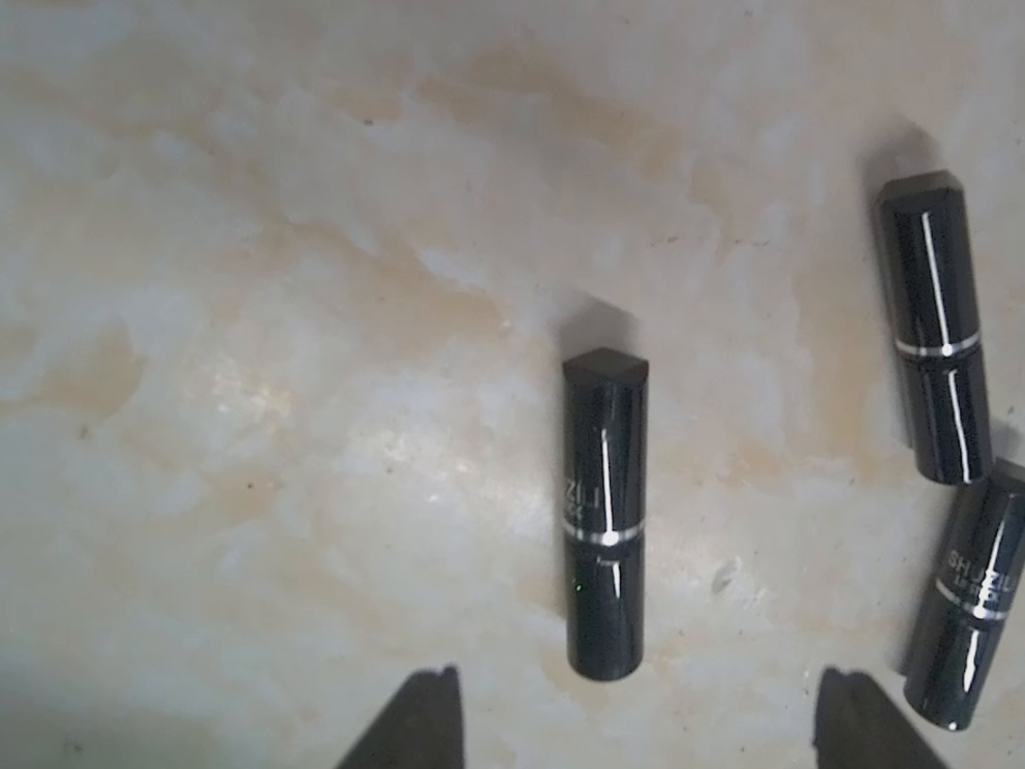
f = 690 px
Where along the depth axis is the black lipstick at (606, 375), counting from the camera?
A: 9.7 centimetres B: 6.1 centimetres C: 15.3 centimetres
C

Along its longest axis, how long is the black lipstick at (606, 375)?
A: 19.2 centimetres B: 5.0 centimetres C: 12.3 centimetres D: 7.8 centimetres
D

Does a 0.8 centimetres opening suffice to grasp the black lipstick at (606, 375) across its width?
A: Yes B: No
B

